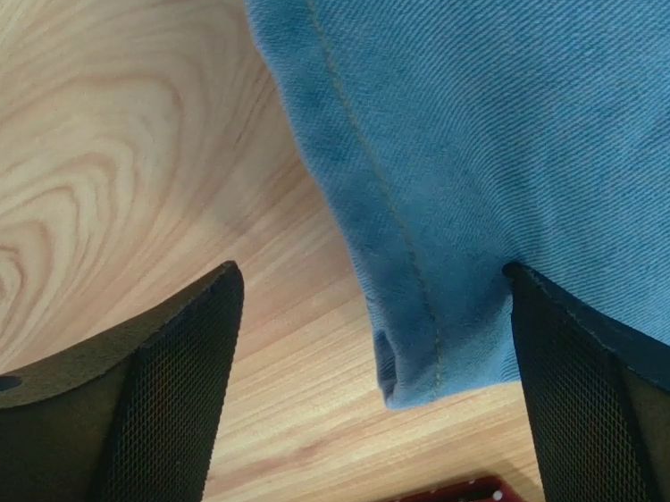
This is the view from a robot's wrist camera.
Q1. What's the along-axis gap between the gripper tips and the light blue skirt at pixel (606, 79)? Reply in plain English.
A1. Looking down the gripper's axis, the fingertips are behind the light blue skirt at pixel (606, 79) by 0.020 metres.

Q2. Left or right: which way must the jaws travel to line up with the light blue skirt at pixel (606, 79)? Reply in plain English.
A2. Horizontally, the light blue skirt at pixel (606, 79) is offset from the gripper to the right.

